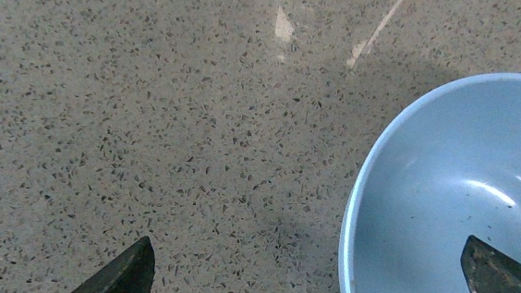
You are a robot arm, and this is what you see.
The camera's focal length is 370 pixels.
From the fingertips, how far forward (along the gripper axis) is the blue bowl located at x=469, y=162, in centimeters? 7.6 centimeters
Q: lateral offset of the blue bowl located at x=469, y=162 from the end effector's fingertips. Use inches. 3.4 inches to the right
